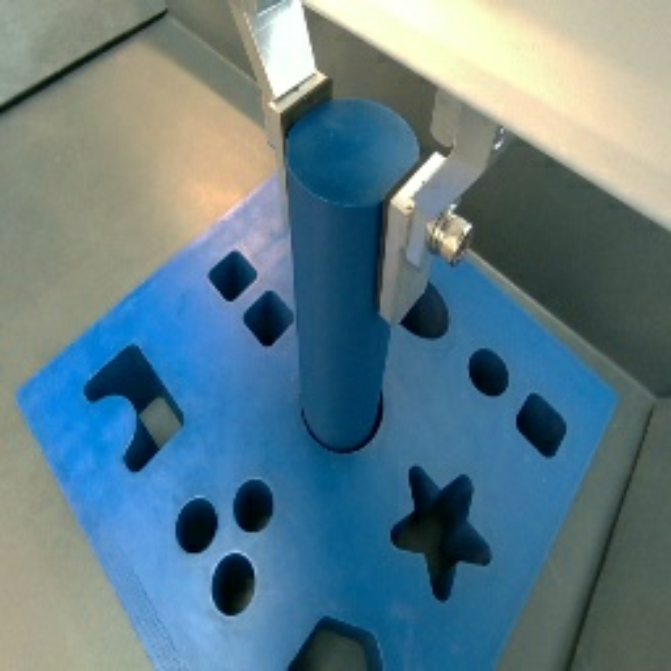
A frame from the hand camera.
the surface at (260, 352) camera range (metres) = 0.22
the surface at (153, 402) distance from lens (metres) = 0.26
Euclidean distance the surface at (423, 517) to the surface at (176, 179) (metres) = 0.28
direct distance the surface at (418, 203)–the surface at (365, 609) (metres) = 0.13
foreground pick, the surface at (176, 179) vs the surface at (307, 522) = surface at (307, 522)
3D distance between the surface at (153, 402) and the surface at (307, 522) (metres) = 0.13
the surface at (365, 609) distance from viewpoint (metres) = 0.17
